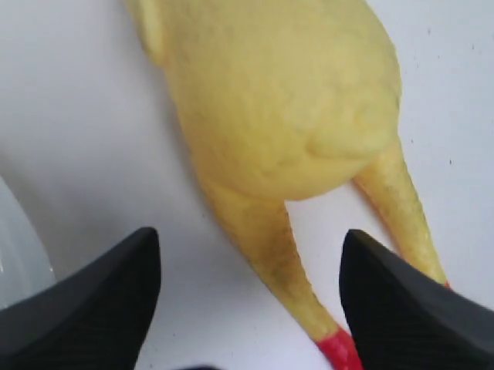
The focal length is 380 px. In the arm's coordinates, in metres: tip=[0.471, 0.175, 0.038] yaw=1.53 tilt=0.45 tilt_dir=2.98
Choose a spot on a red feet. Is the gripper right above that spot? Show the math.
Red feet: pixel (338, 348)
Spot straight below the gripper: (242, 258)
Offset right in the image ≈ 0.043 m
Offset up in the image ≈ -0.038 m
Image right, in the arm's axes = (cos(yaw), sin(yaw)) = (cos(1.53), sin(1.53)) = (0.041, 0.999)
Image up, in the arm's axes = (-sin(yaw), cos(yaw)) = (-0.999, 0.041)
Move = offset right × image right + offset up × image up = 0.043 × (0.041, 0.999) + (-0.038) × (-0.999, 0.041) = (0.040, 0.041) m
Goal = tip + move = (0.471, 0.175) + (0.040, 0.041) = (0.511, 0.216) m
Length of the move = √(0.040² + 0.041²) = 0.057 m
Lined up (within 0.02 m)? 0.057 ≥ 0.02, so no
